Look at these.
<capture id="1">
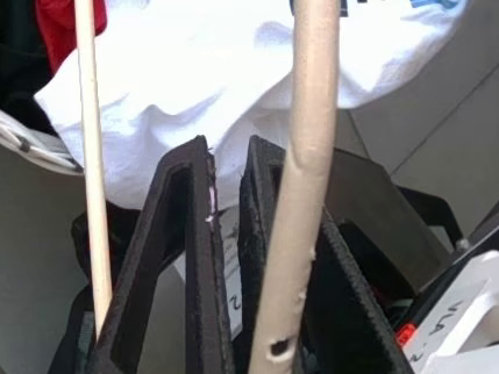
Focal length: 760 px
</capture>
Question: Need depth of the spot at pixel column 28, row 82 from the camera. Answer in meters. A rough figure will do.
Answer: about 0.48 m

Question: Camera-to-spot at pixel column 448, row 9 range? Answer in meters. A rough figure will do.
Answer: about 0.50 m

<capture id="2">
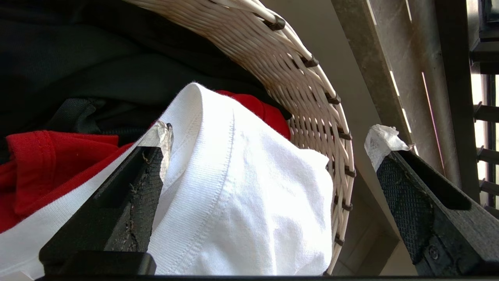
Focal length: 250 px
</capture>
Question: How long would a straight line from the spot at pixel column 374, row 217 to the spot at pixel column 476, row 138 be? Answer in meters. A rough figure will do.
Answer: about 0.61 m

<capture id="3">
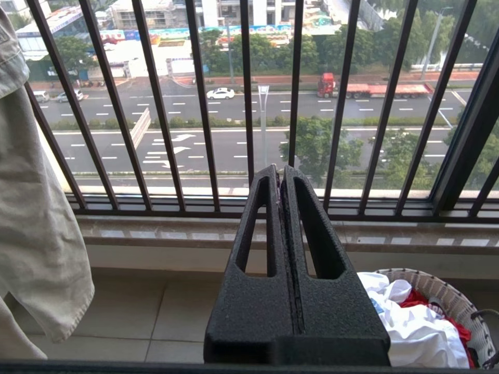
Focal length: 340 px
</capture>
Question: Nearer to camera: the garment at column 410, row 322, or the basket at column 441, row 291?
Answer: the garment

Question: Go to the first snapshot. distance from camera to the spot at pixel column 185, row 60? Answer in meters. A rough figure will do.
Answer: about 0.44 m

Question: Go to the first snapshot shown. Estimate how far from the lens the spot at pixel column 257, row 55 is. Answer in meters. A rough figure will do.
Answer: about 0.45 m

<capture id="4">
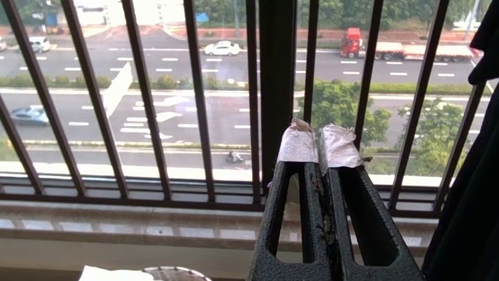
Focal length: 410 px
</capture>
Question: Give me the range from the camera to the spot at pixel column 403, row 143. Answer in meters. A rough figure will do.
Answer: about 1.03 m

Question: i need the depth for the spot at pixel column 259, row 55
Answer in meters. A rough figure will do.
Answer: about 0.94 m

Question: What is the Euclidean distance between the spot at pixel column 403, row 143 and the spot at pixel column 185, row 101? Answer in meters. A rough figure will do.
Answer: about 0.56 m

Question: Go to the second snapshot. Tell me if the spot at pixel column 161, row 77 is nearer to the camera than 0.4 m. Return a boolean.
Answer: true

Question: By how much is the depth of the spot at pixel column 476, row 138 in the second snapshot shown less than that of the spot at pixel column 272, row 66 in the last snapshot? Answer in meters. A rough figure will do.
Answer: 0.49 m

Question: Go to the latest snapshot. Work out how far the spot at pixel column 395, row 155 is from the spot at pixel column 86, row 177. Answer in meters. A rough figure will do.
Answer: about 0.87 m

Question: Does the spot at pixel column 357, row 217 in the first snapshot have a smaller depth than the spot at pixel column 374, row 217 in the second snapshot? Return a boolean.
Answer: true

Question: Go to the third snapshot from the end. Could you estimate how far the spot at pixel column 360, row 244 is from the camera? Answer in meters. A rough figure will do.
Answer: about 0.99 m

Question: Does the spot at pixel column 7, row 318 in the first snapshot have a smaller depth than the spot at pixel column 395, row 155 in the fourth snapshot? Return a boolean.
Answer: true

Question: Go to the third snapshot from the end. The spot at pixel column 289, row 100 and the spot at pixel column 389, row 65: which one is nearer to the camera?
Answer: the spot at pixel column 289, row 100

